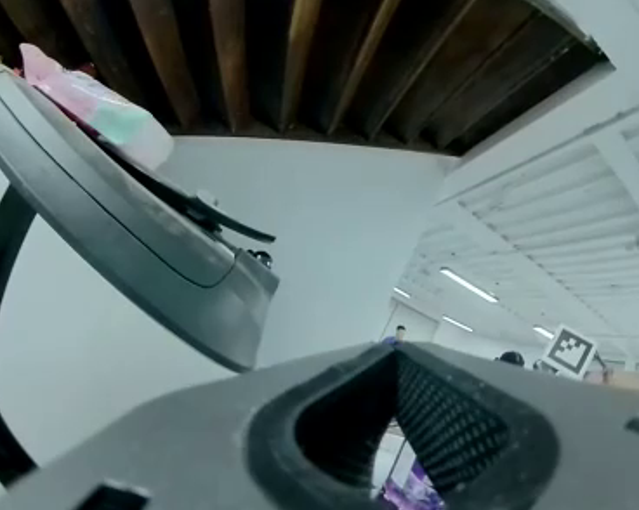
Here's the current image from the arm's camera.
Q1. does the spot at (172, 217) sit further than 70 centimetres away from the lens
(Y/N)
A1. N

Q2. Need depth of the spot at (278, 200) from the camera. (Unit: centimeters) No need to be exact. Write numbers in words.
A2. one hundred fifty centimetres

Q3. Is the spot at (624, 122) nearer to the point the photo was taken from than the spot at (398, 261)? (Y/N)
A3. Y

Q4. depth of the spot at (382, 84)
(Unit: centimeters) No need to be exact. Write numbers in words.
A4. one hundred ten centimetres

